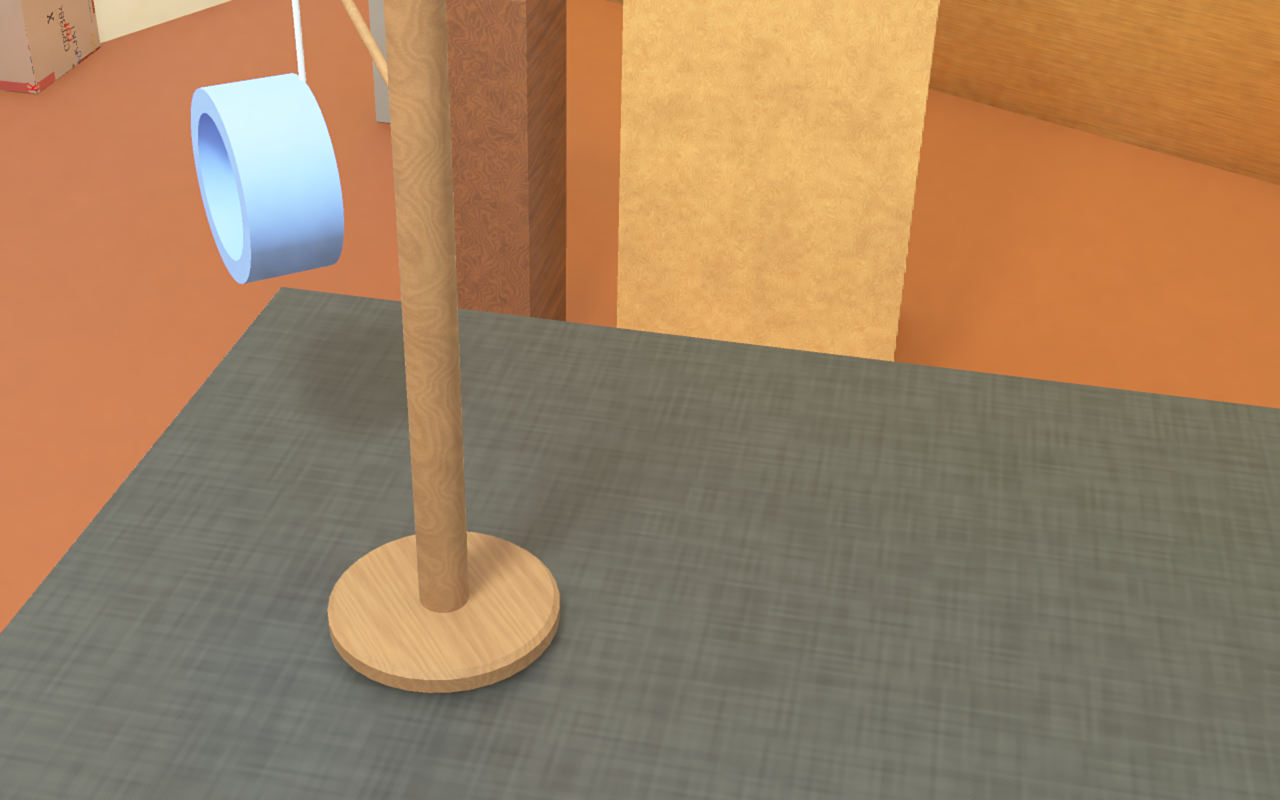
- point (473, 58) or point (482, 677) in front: point (482, 677)
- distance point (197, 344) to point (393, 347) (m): 1.387
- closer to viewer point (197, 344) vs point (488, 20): point (488, 20)
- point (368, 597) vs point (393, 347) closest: point (368, 597)
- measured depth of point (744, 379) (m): 1.027
